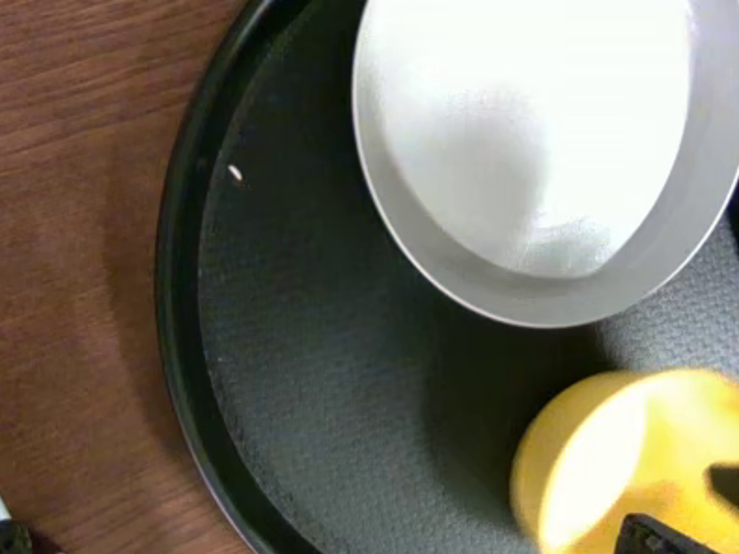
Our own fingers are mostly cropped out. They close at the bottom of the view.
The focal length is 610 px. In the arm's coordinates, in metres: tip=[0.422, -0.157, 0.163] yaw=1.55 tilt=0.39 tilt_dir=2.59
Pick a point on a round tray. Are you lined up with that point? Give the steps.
Round tray: at (357, 392)
Where the gripper would land: (243, 369)
Gap right in the image ≈ 0.050 m
Gap up in the image ≈ -0.013 m
Image right, in the arm's axes = (cos(yaw), sin(yaw)) = (cos(1.55), sin(1.55)) = (0.021, 1.000)
Image up, in the arm's axes = (-sin(yaw), cos(yaw)) = (-1.000, 0.021)
Move = gap right × image right + gap up × image up = 0.050 × (0.021, 1.000) + (-0.013) × (-1.000, 0.021) = (0.014, 0.050) m
Target = tip + move = (0.422, -0.157) + (0.014, 0.050) = (0.436, -0.107) m
Distance to move = √(0.014² + 0.050²) = 0.052 m
Lined up (within 0.02 m)? 0.052 ≥ 0.02, so no
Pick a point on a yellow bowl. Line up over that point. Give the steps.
Yellow bowl: at (627, 439)
Where the gripper would land: (243, 369)
Gap right in the image ≈ 0.185 m
Gap up in the image ≈ -0.038 m
Image right, in the arm's axes = (cos(yaw), sin(yaw)) = (cos(1.55), sin(1.55)) = (0.021, 1.000)
Image up, in the arm's axes = (-sin(yaw), cos(yaw)) = (-1.000, 0.021)
Move = gap right × image right + gap up × image up = 0.185 × (0.021, 1.000) + (-0.038) × (-1.000, 0.021) = (0.042, 0.184) m
Target = tip + move = (0.422, -0.157) + (0.042, 0.184) = (0.464, 0.027) m
Distance to move = √(0.042² + 0.184²) = 0.189 m
Lined up already (within 0.02 m)? 0.189 ≥ 0.02, so no
